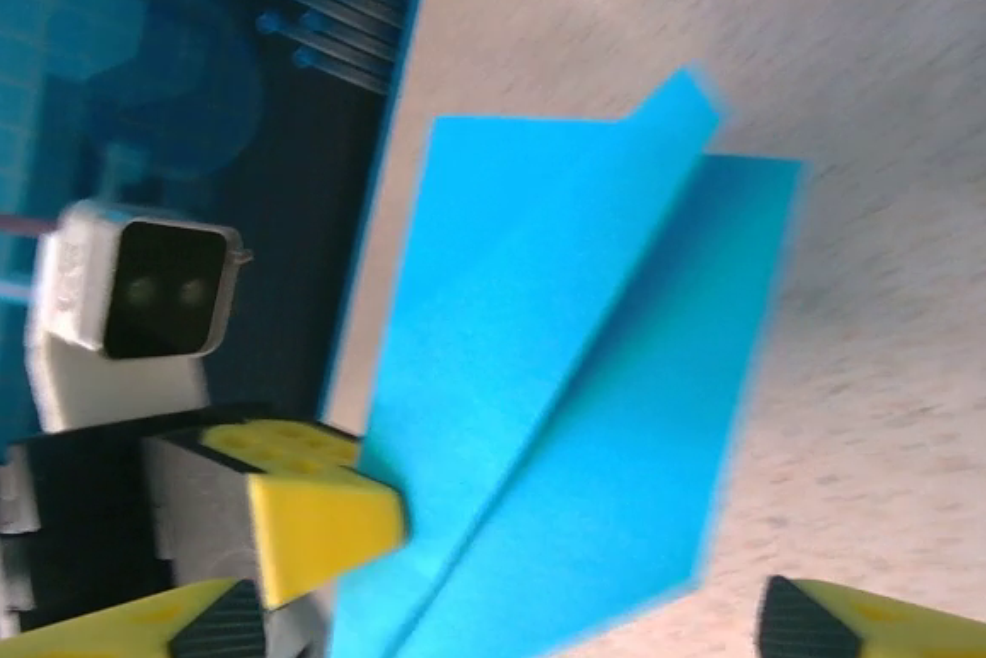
- how far to the paper at (593, 259) from the fingertips
I need it in m.
- Distance from the fingertips to the paper at (593, 259): 0.079 m.
